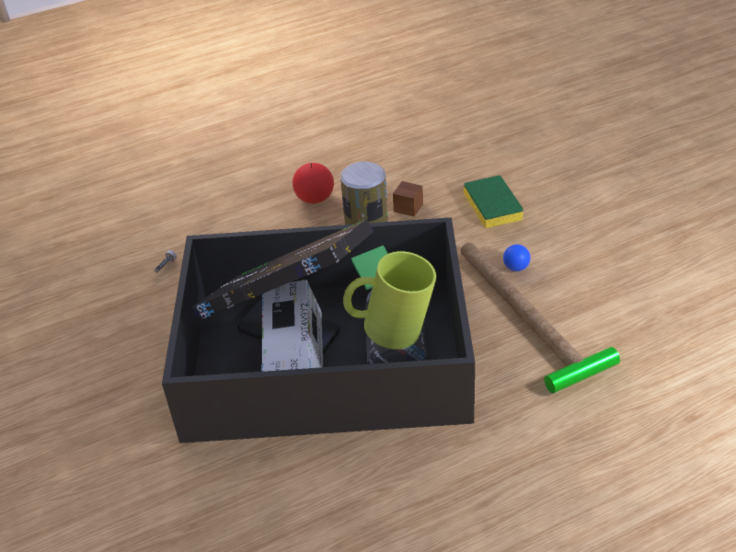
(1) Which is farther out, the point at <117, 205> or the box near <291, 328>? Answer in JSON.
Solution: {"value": "point at <117, 205>"}
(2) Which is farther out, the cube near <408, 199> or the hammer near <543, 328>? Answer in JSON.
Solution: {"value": "cube"}
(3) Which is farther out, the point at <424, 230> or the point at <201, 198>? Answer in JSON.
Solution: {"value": "point at <201, 198>"}
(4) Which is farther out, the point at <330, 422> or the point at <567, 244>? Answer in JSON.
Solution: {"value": "point at <567, 244>"}
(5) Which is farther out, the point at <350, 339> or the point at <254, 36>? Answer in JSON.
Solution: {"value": "point at <254, 36>"}
